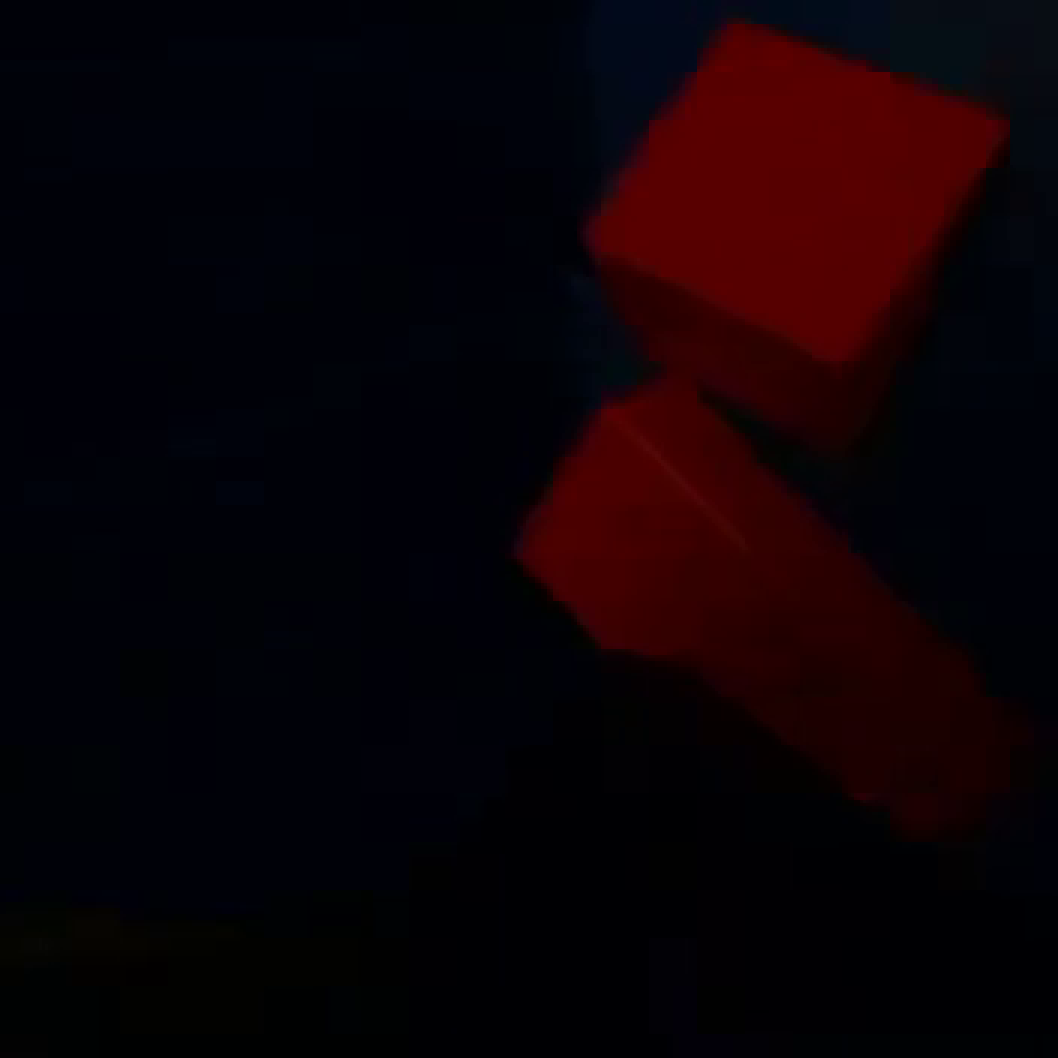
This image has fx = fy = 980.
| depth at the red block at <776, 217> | 8.5 centimetres |
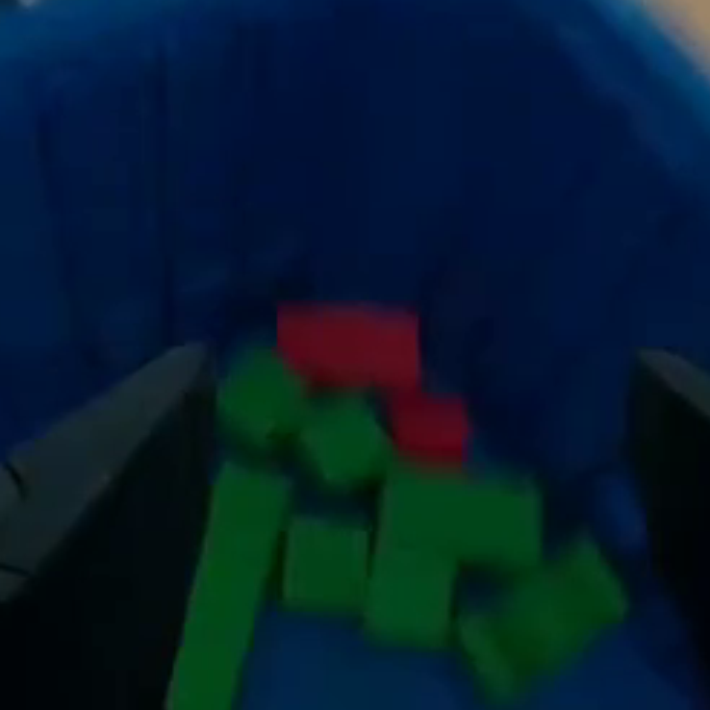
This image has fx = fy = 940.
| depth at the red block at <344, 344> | 38.7 centimetres |
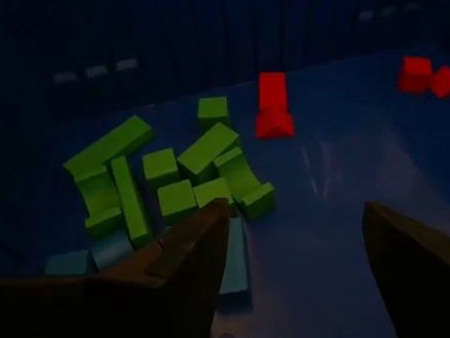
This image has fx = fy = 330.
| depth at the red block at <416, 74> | 38.0 centimetres |
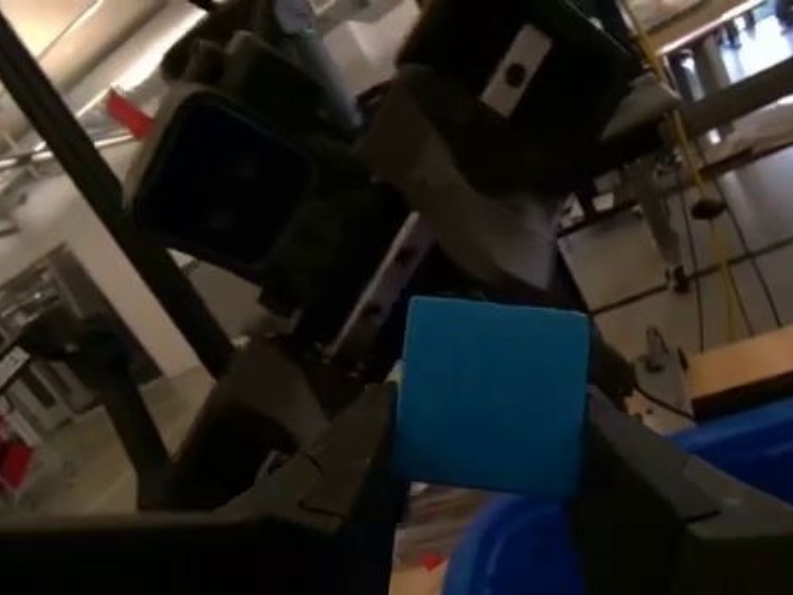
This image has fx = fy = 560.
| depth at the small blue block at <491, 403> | 8.9 centimetres |
